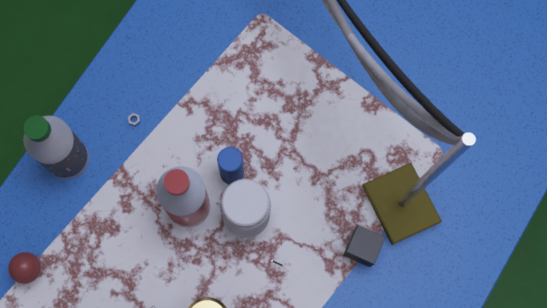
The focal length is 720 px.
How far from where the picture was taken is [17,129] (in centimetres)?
168.4

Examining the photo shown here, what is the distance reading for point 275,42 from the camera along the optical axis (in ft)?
3.495

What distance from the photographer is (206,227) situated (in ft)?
3.258

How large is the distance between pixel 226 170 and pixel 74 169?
0.214 metres

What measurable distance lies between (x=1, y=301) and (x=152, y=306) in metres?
0.209

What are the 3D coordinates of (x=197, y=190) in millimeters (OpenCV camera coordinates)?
(-93, 45, 879)

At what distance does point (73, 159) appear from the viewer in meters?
0.943

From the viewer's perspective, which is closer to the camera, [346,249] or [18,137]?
[346,249]

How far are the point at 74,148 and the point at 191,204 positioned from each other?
182mm

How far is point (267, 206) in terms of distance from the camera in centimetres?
90.7

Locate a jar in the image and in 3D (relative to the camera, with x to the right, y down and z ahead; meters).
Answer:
(245, 208), at (-0.035, 0.068, 0.905)

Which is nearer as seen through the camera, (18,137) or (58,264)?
(58,264)

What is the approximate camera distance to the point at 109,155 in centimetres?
101.7

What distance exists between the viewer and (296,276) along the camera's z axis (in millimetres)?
979

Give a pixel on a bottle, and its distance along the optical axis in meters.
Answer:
(183, 197), 0.864 meters

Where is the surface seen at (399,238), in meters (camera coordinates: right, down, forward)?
(0.170, 0.114, 0.981)

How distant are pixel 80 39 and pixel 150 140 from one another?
2.698ft

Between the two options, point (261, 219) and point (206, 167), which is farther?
point (206, 167)

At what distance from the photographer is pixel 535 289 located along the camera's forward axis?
1619 mm
